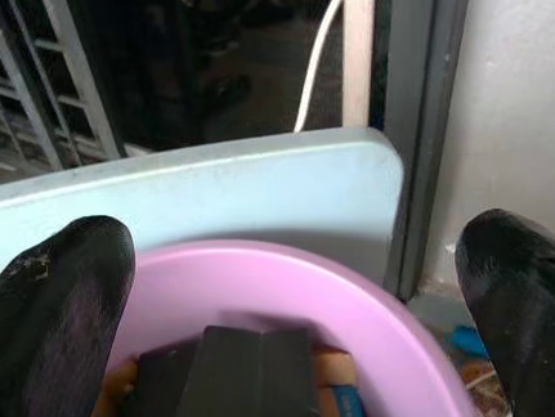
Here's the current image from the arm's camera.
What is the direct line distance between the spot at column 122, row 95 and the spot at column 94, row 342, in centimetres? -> 114.9 centimetres
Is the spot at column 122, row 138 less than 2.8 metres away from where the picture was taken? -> yes
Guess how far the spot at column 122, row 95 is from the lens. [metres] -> 1.152 metres
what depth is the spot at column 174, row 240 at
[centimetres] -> 39.5 centimetres
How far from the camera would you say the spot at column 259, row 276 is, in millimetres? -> 372 millimetres
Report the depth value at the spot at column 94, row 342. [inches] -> 3.2 inches
